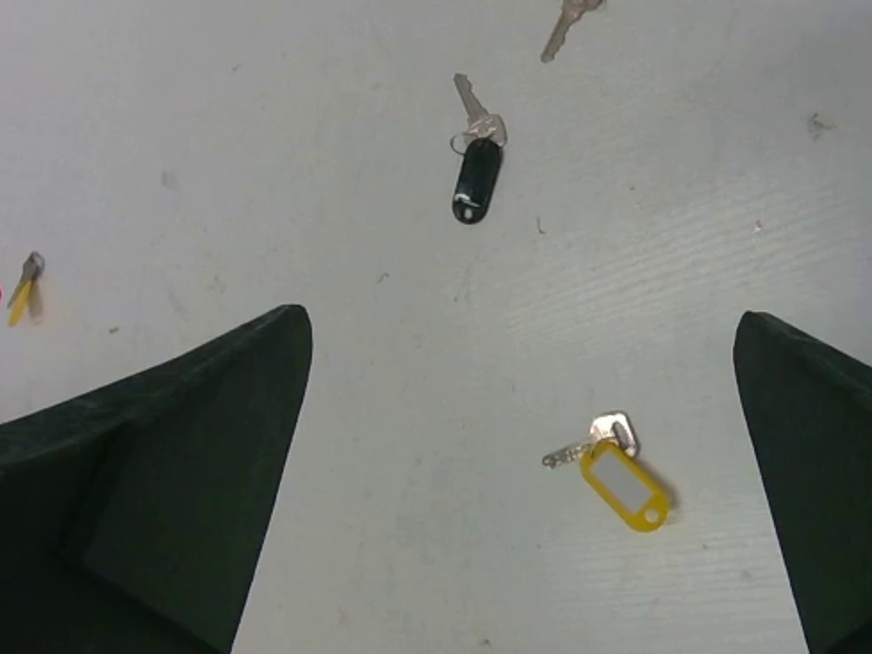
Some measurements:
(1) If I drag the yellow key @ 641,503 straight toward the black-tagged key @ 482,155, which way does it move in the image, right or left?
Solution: left
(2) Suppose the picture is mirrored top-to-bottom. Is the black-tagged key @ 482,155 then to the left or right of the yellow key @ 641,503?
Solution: left
